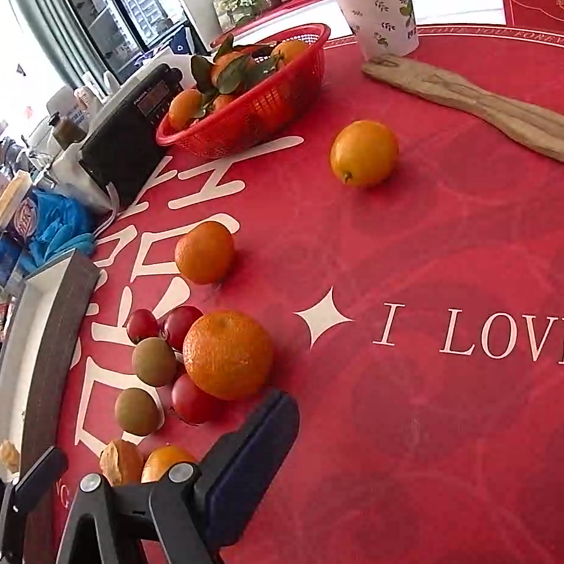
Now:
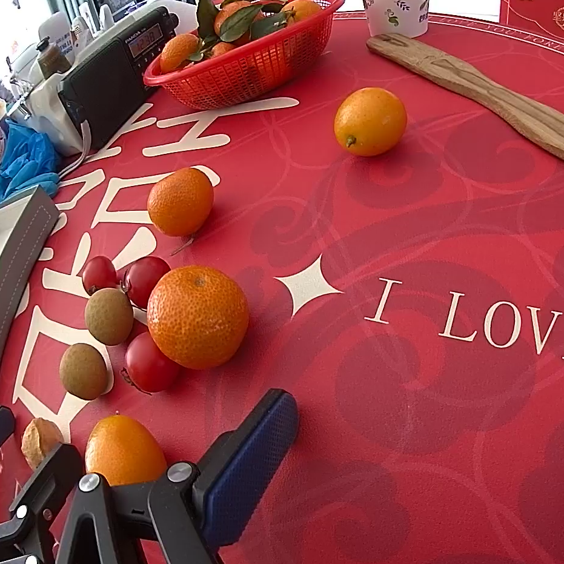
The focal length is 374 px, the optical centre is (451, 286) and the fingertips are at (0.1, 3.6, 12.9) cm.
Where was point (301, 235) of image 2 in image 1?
[314, 271]
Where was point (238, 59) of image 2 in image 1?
[238, 110]
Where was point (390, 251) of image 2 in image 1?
[393, 276]
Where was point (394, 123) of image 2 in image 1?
[385, 153]
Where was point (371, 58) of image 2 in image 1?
[366, 84]
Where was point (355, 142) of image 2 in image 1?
[351, 177]
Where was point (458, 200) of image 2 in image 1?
[454, 217]
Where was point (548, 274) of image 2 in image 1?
[543, 280]
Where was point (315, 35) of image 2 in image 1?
[308, 72]
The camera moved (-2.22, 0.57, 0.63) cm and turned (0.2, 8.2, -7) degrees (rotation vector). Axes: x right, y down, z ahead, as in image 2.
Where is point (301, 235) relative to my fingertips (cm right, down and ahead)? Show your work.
Same point in image 1: (314, 271)
Lens distortion: small
With the camera's turn undone = (314, 271) rotated by (-0.2, -8.2, 7) degrees = (253, 250)
Parallax in x = 253 - 301 = -48 px
Pixels from centre = 253 - 451 = -198 px
Depth = (focal length · move right - pixels from centre · move ahead) / parallax = (374 · (-2.22) - (-198) · 0.63) / (-48) = (-830.28 - (-124.74)) / (-48) = -705.54 / (-48) = 14.7 cm
Right of the camera ≈ -6.3 cm
Down from the camera ≈ -2.1 cm
From the fingertips = (right, down, depth) - fingertips = (-6.3, -2.1, 14.7) - (0.1, 3.6, 12.9) = (-6.4, -5.7, 1.8) cm
Would closing now pinch that exact spot? no
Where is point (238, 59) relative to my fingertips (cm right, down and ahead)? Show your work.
Same point in image 1: (238, 110)
Lens distortion: too large to triangulate
Depth ≈ 17.1 cm
Right of the camera ≈ -13.1 cm
Down from the camera ≈ -13.9 cm
From the fingertips = (right, down, depth) - fingertips = (-13.1, -13.9, 17.1) - (0.1, 3.6, 12.9) = (-13.2, -17.5, 4.2) cm
Would closing now pinch that exact spot? no
